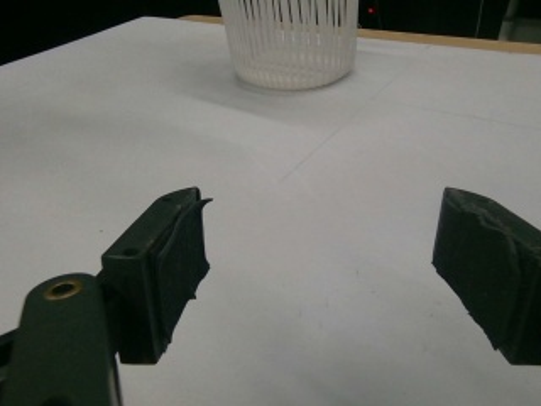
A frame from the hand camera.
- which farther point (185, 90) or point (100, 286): Point (185, 90).
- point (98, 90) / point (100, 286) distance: 38.9 centimeters.
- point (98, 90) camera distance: 40.1 centimeters.
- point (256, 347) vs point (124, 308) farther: Point (256, 347).
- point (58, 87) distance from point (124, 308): 43.8 centimeters.
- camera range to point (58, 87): 42.5 centimeters.
